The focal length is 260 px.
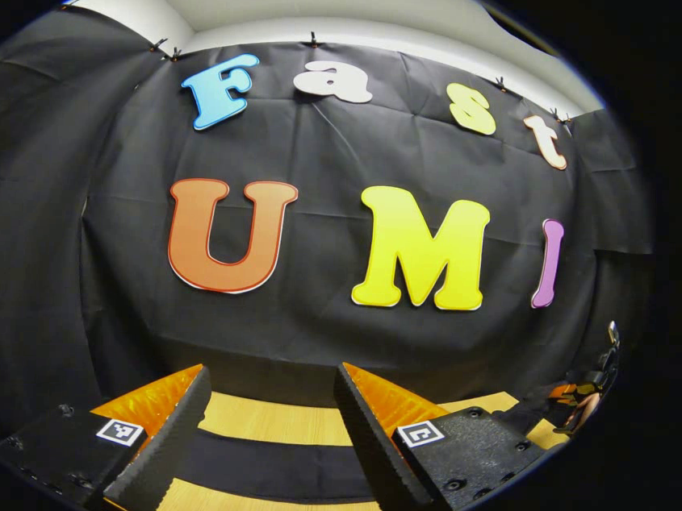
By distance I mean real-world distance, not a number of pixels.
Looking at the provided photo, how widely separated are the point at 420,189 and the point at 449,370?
1.636 ft

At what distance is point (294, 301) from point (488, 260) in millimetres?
483

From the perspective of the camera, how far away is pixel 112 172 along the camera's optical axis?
457 millimetres

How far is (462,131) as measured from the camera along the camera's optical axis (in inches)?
24.25

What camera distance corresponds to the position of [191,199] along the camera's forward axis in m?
0.521

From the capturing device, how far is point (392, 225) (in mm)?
543

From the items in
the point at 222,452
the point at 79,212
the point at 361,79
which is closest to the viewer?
the point at 222,452

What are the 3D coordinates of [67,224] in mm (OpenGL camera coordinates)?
(-681, 106, -372)

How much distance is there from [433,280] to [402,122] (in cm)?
45.3

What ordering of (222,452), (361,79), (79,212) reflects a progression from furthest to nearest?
1. (361,79)
2. (79,212)
3. (222,452)

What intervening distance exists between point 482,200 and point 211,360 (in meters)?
0.796

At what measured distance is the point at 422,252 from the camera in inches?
21.38

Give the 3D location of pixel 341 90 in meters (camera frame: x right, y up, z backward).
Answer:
(0.033, 0.516, -0.582)

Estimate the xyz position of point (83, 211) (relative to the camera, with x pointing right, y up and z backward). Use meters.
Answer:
(-0.674, 0.152, -0.423)

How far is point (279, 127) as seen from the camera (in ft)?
1.876

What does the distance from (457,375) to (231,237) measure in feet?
2.273

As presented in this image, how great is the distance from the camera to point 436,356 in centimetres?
54.0

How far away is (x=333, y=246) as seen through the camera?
0.535 m

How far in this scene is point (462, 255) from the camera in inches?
21.86

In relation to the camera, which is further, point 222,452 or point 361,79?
point 361,79

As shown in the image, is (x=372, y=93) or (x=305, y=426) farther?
(x=372, y=93)

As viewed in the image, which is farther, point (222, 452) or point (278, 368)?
point (278, 368)

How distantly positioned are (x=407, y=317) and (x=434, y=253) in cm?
16.5
